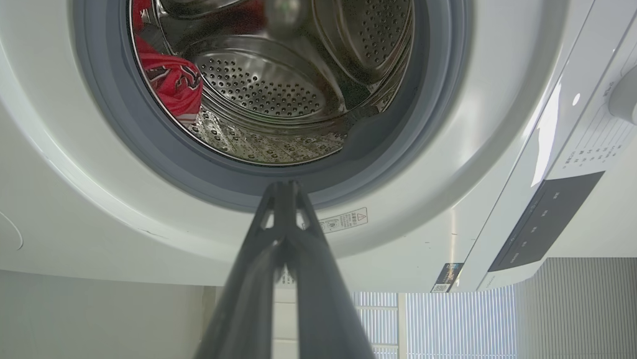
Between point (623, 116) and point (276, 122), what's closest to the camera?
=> point (623, 116)
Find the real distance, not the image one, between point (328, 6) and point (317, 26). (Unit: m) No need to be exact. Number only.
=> 0.04
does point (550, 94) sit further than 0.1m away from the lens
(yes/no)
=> Yes
